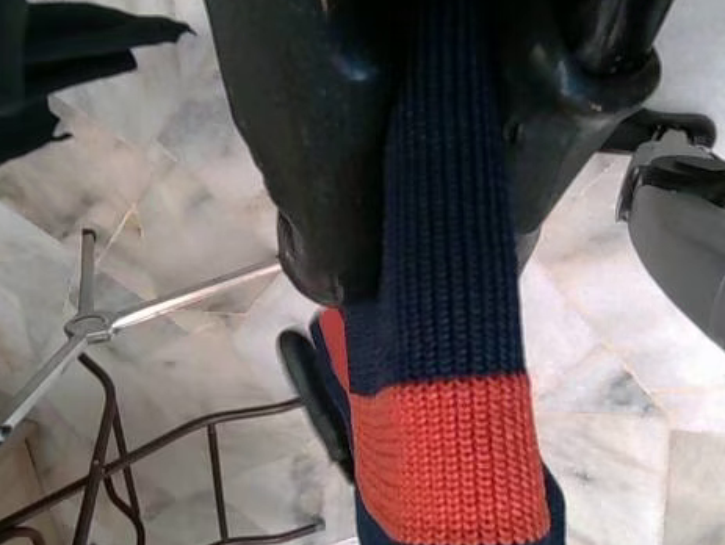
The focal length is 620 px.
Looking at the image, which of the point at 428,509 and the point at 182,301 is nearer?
the point at 428,509

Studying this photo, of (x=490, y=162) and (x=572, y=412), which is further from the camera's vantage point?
(x=572, y=412)

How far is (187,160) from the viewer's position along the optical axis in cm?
107.3

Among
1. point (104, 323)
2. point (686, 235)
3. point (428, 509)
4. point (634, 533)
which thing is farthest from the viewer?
point (634, 533)

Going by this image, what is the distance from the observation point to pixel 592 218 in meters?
0.923

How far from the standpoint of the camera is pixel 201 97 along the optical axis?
101.9 centimetres

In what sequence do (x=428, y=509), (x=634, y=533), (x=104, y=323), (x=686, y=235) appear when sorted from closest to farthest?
(x=428, y=509) → (x=686, y=235) → (x=104, y=323) → (x=634, y=533)

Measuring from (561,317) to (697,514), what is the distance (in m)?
0.482

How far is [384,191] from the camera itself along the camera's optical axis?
0.067 metres

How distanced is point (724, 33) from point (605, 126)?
35.01 inches

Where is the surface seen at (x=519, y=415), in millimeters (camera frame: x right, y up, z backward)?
(14, -13, -58)

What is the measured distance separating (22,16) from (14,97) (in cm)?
8.2

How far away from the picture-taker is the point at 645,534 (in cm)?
117.0

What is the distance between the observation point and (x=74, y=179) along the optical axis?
114.3 cm

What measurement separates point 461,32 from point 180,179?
1089mm

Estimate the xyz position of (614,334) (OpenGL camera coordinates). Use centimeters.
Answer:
(40.4, -9.9, -99.9)

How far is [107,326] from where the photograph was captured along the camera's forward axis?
98.0cm

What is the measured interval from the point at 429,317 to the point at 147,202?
3.764 ft

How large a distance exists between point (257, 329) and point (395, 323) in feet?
3.834

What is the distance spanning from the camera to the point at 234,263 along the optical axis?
115.1cm

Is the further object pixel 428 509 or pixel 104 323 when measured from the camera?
pixel 104 323

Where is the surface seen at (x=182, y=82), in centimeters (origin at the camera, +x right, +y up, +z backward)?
(-28.7, 30.2, -101.4)

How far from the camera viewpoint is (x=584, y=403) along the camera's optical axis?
107.1 centimetres
